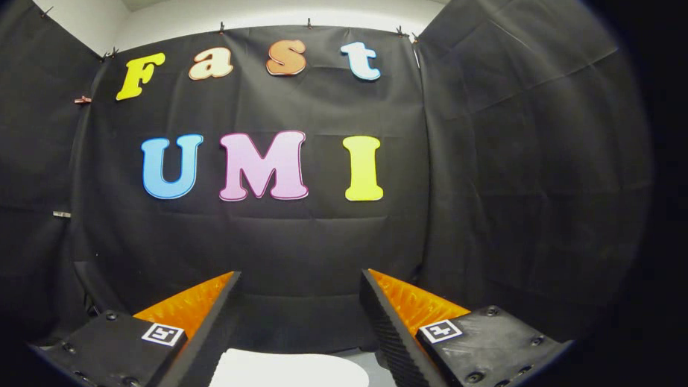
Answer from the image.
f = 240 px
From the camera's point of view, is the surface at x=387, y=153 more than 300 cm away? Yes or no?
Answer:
No
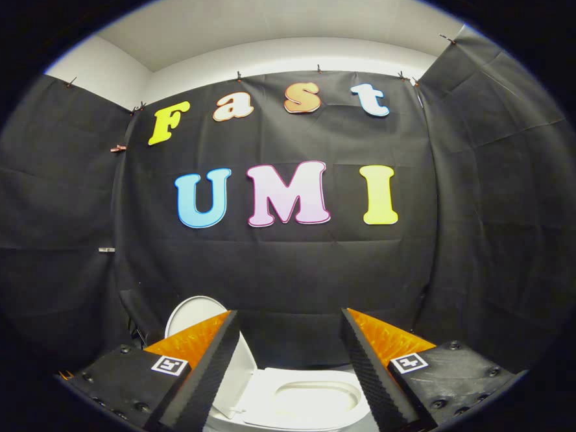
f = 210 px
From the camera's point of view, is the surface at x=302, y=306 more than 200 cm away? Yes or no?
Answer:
No
